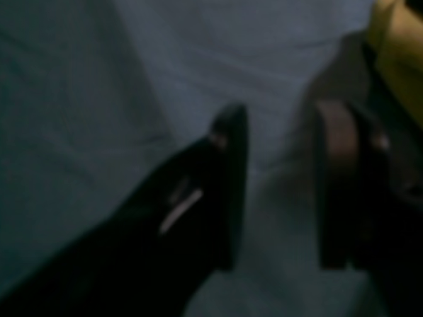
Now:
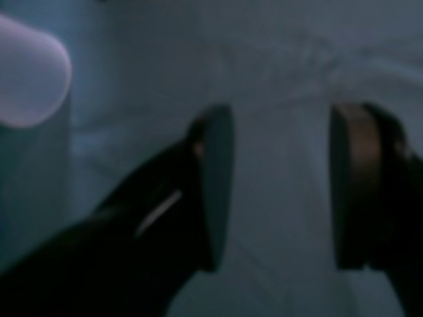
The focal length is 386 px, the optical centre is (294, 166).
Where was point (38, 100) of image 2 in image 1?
out of view
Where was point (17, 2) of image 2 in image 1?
out of view
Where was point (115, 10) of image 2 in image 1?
out of view
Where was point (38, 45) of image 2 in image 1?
out of view
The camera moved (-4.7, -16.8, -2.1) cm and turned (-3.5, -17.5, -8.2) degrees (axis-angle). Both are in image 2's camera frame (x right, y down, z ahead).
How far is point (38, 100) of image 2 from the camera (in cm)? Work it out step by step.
Same point in image 1: out of view, so can't triangulate
Estimated depth ≈ 29.6 cm
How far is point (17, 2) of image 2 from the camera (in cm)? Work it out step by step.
Same point in image 1: out of view, so can't triangulate
Estimated depth ≈ 33.2 cm
